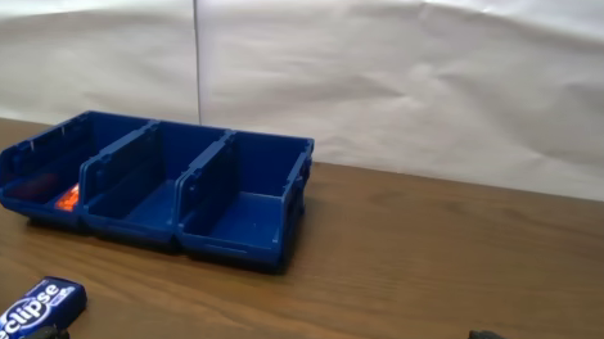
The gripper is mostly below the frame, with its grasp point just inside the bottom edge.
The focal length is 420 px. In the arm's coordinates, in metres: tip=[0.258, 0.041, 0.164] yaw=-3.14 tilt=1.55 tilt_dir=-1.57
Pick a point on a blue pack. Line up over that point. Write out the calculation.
Blue pack: pixel (27, 315)
Where the gripper would land: below the picture
Offset right in the picture ~ -0.173 m
Offset up in the picture ~ 0.145 m
Picture right, in the arm's axes = (cos(yaw), sin(yaw)) = (cos(-3.14), sin(-3.14)) = (-1.000, -0.002)
Picture up, in the arm's axes = (-sin(yaw), cos(yaw)) = (0.002, -1.000)
Move = offset right * picture right + offset up * picture up = -0.173 * (-1.000, -0.002) + 0.145 * (0.002, -1.000) = (0.173, -0.145) m
New position = tip + move = (0.258, 0.041) + (0.173, -0.145) = (0.431, -0.104) m
Length of the move = sqrt(0.173**2 + (-0.145)**2) = 0.226 m
Lined up already (within 0.02 m)? 0.226 >= 0.02, so no
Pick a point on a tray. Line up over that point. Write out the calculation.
Tray: pixel (159, 186)
Where the gripper would land: below the picture
Offset right in the picture ~ -0.141 m
Offset up in the picture ~ 0.387 m
Picture right, in the arm's axes = (cos(yaw), sin(yaw)) = (cos(-3.14), sin(-3.14)) = (-1.000, -0.002)
Picture up, in the arm's axes = (-sin(yaw), cos(yaw)) = (0.002, -1.000)
Move = offset right * picture right + offset up * picture up = -0.141 * (-1.000, -0.002) + 0.387 * (0.002, -1.000) = (0.142, -0.387) m
New position = tip + move = (0.258, 0.041) + (0.142, -0.387) = (0.400, -0.346) m
Length of the move = sqrt(0.142**2 + (-0.387)**2) = 0.412 m
Lined up already (within 0.02 m)? 0.412 >= 0.02, so no
